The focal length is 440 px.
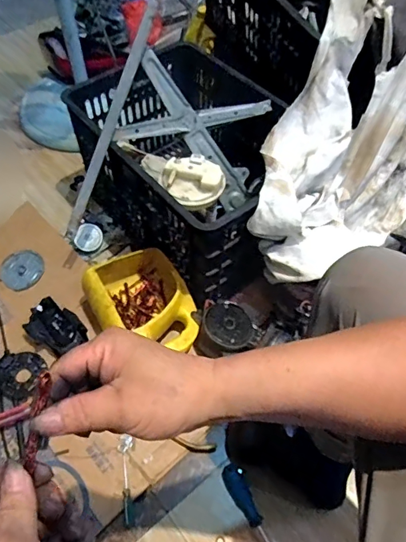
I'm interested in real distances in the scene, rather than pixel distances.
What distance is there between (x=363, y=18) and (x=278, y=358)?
2.358 feet

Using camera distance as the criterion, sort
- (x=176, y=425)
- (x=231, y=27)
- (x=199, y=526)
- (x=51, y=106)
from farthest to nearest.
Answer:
(x=51, y=106) → (x=231, y=27) → (x=199, y=526) → (x=176, y=425)

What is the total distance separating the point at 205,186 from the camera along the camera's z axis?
31.20 inches

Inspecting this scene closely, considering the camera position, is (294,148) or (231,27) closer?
(294,148)

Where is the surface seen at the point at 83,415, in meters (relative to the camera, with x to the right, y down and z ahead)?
(-0.076, 0.092, 0.277)

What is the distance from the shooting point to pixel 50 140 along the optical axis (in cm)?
125.5

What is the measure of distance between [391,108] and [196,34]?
0.620m

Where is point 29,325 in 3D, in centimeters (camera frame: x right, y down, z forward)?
(-34.3, 10.9, 85.7)

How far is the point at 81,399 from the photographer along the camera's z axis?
28.0 centimetres

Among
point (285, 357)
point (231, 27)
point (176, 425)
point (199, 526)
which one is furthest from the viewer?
point (231, 27)

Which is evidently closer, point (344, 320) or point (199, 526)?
point (344, 320)

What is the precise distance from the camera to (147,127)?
2.709 ft

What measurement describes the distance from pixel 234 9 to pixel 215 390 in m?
1.021

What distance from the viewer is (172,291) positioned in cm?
93.0

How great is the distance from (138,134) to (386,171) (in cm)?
54.9

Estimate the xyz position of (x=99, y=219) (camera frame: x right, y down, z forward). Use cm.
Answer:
(-24.5, -12.1, 102.9)

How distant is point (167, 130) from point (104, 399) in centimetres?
65.8

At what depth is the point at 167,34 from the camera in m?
1.338

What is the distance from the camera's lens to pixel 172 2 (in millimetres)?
1446

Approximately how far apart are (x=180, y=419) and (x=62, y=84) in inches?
51.27

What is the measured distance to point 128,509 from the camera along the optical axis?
71.0 centimetres

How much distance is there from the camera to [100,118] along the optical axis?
1.020 meters

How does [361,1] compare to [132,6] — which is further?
[132,6]
